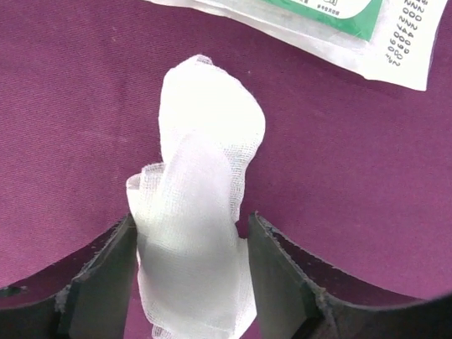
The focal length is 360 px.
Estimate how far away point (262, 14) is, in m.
0.139
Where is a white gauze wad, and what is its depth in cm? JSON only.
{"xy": [185, 190], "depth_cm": 12.7}
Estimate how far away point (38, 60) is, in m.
0.140
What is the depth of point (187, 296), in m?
0.135
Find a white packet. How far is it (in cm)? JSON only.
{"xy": [361, 22], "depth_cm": 14.3}
